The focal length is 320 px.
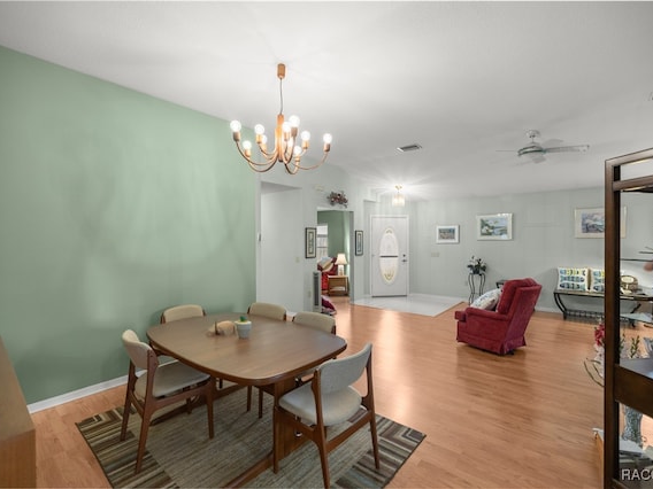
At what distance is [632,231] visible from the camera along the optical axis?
561 cm

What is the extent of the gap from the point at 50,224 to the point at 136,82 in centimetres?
138

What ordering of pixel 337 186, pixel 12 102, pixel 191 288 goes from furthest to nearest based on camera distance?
pixel 337 186, pixel 191 288, pixel 12 102

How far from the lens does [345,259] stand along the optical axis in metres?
8.07

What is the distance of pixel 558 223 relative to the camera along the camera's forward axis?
6.43 metres

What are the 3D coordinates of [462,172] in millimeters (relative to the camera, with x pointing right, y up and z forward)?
(2358, 1243, 5423)

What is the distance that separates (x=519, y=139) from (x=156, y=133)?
13.2 feet

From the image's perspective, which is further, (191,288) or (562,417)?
(191,288)

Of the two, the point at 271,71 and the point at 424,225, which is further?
the point at 424,225

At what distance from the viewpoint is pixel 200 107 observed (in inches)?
131

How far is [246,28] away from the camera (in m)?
2.05

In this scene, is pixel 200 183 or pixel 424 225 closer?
pixel 200 183

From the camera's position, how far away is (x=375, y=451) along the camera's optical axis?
1897 mm

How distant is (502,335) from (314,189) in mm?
3502

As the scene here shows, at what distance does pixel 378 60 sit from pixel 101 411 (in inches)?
134

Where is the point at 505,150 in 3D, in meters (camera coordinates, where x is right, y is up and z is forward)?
(2.38, 1.25, 4.16)

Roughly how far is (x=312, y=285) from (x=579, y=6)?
180 inches

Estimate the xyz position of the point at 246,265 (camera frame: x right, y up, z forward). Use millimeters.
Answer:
(-962, -256, 3912)

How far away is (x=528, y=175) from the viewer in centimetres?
534

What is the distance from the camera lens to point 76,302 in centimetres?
271

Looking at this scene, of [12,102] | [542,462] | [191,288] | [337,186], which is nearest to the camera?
[542,462]

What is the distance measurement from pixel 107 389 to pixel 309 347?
2.07m

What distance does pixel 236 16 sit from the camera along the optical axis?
195cm
